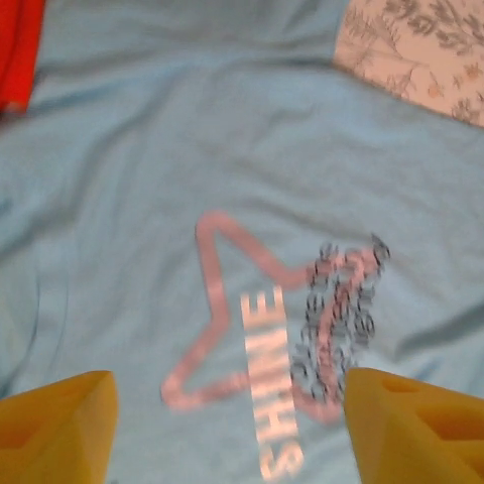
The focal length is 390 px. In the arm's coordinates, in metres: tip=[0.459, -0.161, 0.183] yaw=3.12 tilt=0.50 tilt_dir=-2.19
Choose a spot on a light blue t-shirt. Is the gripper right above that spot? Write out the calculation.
Light blue t-shirt: at (214, 221)
Spot straight below the gripper: (152, 286)
Gap right in the picture: about 0.043 m
Gap up in the picture: about 0.042 m
Picture right, in the arm's axes = (cos(yaw), sin(yaw)) = (cos(3.12), sin(3.12)) = (-1.000, 0.022)
Picture up, in the arm's axes = (-sin(yaw), cos(yaw)) = (-0.022, -1.000)
Move = gap right * picture right + gap up * picture up = 0.043 * (-1.000, 0.022) + 0.042 * (-0.022, -1.000) = (-0.044, -0.041) m
Goal = tip + move = (0.459, -0.161) + (-0.044, -0.041) = (0.415, -0.202) m
Distance to move = sqrt((-0.044)^2 + (-0.041)^2) = 0.060 m
Lined up (within 0.02 m)? 0.060 >= 0.02, so no
